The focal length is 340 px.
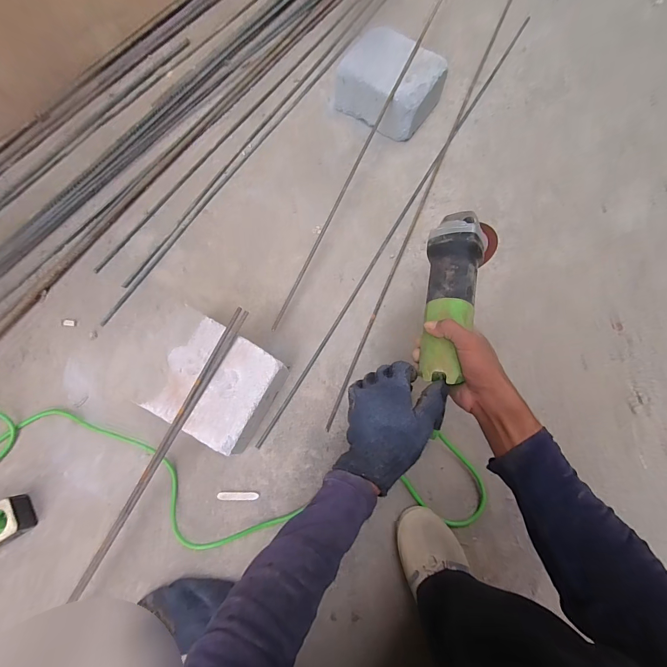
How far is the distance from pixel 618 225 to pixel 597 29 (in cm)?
64.2

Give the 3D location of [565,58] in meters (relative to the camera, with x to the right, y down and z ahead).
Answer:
(0.607, -0.719, 0.883)

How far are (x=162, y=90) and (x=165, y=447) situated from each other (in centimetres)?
87.6

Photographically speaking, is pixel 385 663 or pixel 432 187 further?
pixel 432 187

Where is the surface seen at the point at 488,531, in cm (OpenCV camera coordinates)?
(25.4, 32.4, 55.1)

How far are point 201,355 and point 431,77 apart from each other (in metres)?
0.74

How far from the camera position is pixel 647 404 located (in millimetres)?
600

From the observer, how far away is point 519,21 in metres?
0.95

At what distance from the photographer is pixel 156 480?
1.829 feet

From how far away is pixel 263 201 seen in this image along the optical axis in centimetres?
71.7

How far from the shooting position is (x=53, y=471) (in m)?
0.57

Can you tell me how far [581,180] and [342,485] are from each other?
0.84 metres

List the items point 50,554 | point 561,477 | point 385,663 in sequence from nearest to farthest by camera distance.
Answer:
point 561,477
point 385,663
point 50,554

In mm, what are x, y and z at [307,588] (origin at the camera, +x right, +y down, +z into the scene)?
(-22, 217, 286)

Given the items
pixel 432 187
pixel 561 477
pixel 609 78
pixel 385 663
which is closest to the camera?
pixel 561 477

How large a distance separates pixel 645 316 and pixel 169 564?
37.35 inches

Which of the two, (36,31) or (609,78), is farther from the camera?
(609,78)

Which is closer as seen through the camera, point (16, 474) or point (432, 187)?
point (16, 474)

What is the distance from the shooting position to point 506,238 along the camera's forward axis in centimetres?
70.6

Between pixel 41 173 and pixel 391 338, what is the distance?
0.87 metres

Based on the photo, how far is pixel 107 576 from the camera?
1.717ft

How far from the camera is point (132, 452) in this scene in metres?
0.58

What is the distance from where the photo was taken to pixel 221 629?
25.3 centimetres
